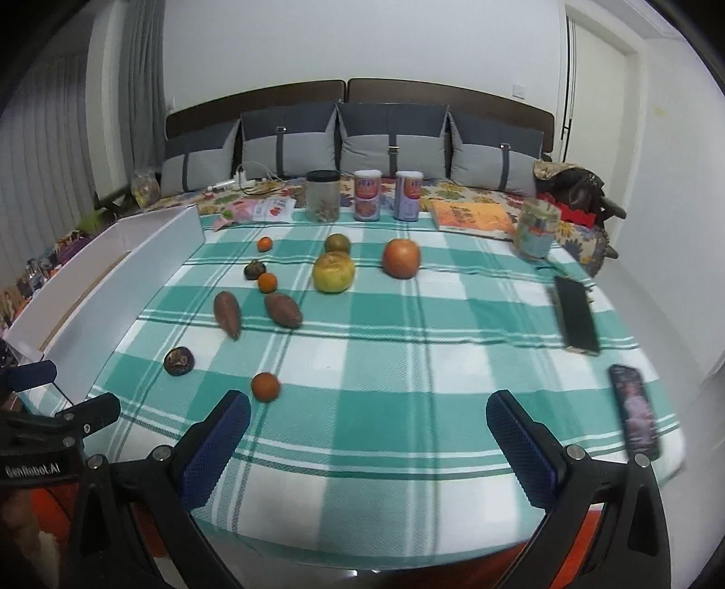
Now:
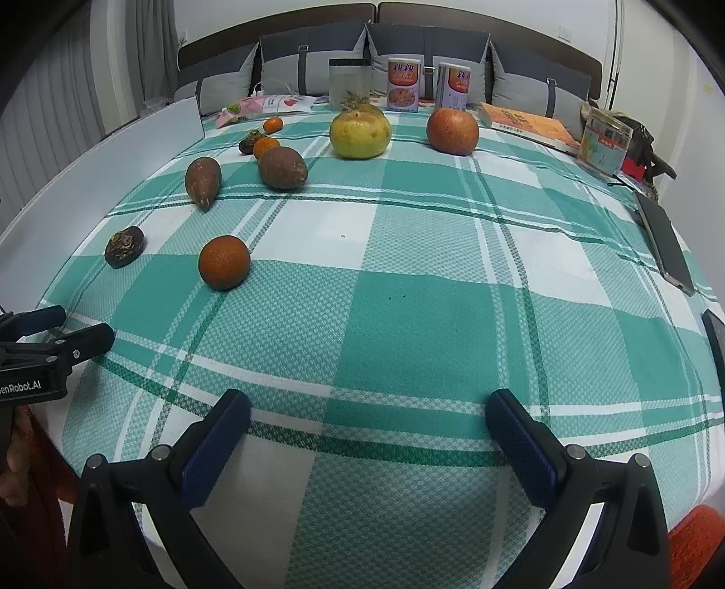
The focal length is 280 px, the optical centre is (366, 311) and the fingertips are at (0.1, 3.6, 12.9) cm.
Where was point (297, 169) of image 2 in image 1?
[296, 317]
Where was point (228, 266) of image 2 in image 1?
[270, 392]
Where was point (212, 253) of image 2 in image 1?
[260, 385]
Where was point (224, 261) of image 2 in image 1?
[268, 390]
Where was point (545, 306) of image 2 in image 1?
[443, 400]
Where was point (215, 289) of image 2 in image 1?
[261, 401]
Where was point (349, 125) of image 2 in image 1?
[326, 273]
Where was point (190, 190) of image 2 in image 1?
[221, 322]
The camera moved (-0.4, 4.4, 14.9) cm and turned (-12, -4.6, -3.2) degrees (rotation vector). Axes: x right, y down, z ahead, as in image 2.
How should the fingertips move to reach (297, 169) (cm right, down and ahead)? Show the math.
Same point in image 1: (296, 317)
Lens distortion: too large to triangulate
Depth ≈ 20.1 cm
Right of the camera ≈ -5.6 cm
Down from the camera ≈ -11.5 cm
Offset = (right, down, depth) − fingertips = (-5.6, -11.5, 20.1) − (0.1, 3.6, 12.9) = (-5.7, -15.1, 7.2) cm
Between the fingers? no
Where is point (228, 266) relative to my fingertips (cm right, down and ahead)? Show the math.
Same point in image 1: (270, 392)
Lens distortion: large, but it mostly cancels out here
Corrected for the turn = (270, 392) rotated by (12, 4.6, 3.2) degrees = (295, 326)
Disparity in x = 295 − 228 = 67 px
Pixels from centre = 295 − 366 = -71 px
Depth = (focal length × move right − pixels from centre × move ahead) / disparity = (280 × (-0.4) − (-71) × 14.9) / 67 = (-112 − (-1057.9)) / 67 = 945.9 / 67 = 14.1 cm
Right of the camera ≈ -7.7 cm
Down from the camera ≈ -2.5 cm
Offset = (right, down, depth) − fingertips = (-7.7, -2.5, 14.1) − (0.1, 3.6, 12.9) = (-7.8, -6.1, 1.2) cm
Between the fingers? no
